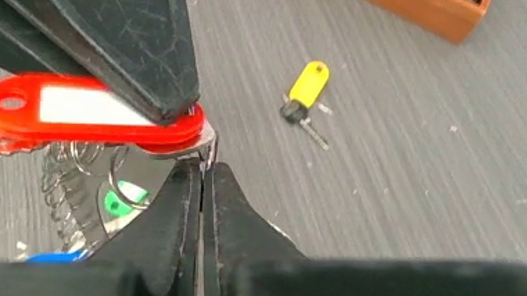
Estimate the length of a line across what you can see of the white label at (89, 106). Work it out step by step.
Physical size ≈ 2.0 cm
Edge pixels: (39, 104), (132, 109)
Apparent size = √((132 - 39)² + (109 - 104)²) = 93 px
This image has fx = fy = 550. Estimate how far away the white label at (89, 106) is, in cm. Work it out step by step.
Distance from the camera = focal length × physical size / apparent size = 550 × 2.0 / 93 = 11.8 cm
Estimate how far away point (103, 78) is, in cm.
12.4
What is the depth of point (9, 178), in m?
0.41
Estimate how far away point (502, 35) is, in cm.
57.1
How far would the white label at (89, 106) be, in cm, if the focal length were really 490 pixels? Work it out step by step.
Distance from the camera = focal length × physical size / apparent size = 490 × 2.0 / 93 = 10.5 cm
